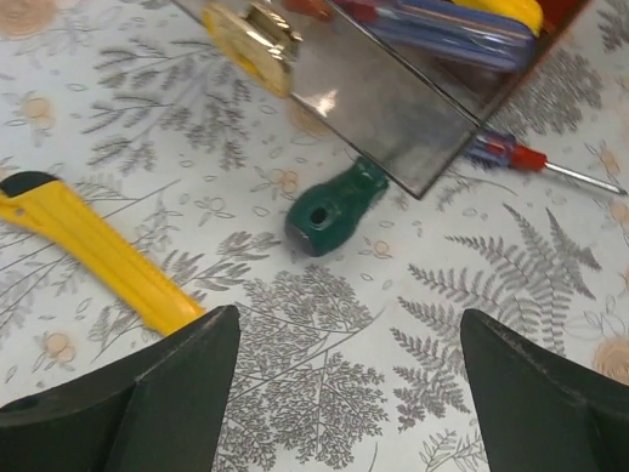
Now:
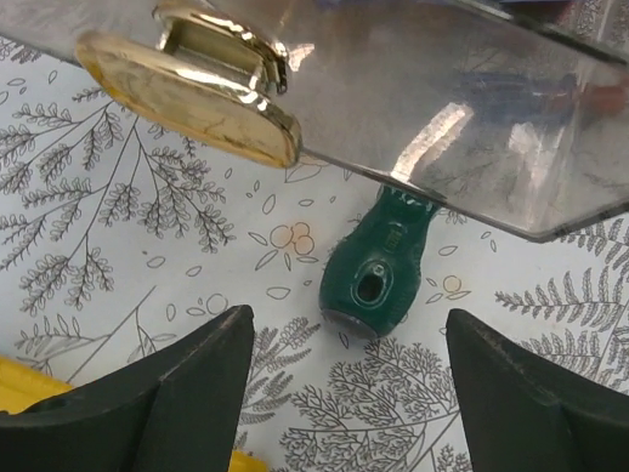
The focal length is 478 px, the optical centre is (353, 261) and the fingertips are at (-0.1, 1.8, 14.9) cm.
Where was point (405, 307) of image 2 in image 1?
[338, 242]
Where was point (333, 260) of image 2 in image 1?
[303, 195]
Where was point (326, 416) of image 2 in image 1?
[263, 303]
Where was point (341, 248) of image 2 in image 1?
[311, 189]
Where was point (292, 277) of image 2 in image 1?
[273, 204]
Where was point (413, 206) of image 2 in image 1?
[367, 179]
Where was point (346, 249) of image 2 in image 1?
[314, 190]
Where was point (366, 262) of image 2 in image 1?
[322, 200]
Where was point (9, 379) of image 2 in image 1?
[67, 200]
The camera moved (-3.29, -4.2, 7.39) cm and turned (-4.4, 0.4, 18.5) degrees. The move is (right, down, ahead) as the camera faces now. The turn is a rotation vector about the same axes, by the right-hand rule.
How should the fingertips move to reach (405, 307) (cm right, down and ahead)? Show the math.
In image 1: (338, 242)
Lens distortion: small
Corrected for the turn = (338, 242) rotated by (4.4, -0.4, -18.5) degrees = (323, 212)
Parallax in y = 212 - 307 = -95 px
Pixels from centre = 212 - 261 = -49 px
Depth = (focal length * move down - pixels from centre * move ahead) / parallax = (478 * (-4.2) - (-49) * 7.39) / (-95) = (-2007.6 - (-362.11)) / (-95) = -1645.49 / (-95) = 17.3 cm
Right of the camera = (x - centre x) * depth / focal length = (405 - 353) * 17.3 / 478 = 1.9 cm
Down from the camera = (y - centre y) * depth / focal length = (307 - 261) * 17.3 / 478 = 1.7 cm
From the fingertips = (right, down, depth) - fingertips = (1.9, 1.7, 17.3) - (-0.1, 1.8, 14.9) = (2.0, -0.1, 2.4) cm
Between the fingers? no
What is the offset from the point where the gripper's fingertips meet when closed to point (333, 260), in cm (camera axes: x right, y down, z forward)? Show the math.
In image 1: (303, 195)
Lens distortion: small
Corrected for the turn = (303, 195) rotated by (4.4, -0.4, -18.5) degrees = (275, 178)
Parallax in y = 178 - 260 = -82 px
Pixels from centre = 178 - 261 = -83 px
Depth = (focal length * move down - pixels from centre * move ahead) / parallax = (478 * (-4.2) - (-83) * 7.39) / (-82) = (-2007.6 - (-613.37)) / (-82) = -1394.23 / (-82) = 17.0 cm
Right of the camera = (x - centre x) * depth / focal length = (333 - 353) * 17.0 / 478 = -0.7 cm
Down from the camera = (y - centre y) * depth / focal length = (260 - 261) * 17.0 / 478 = 0.0 cm
From the fingertips = (right, down, depth) - fingertips = (-0.7, 0.0, 17.0) - (-0.1, 1.8, 14.9) = (-0.6, -1.8, 2.1) cm
Between the fingers? no
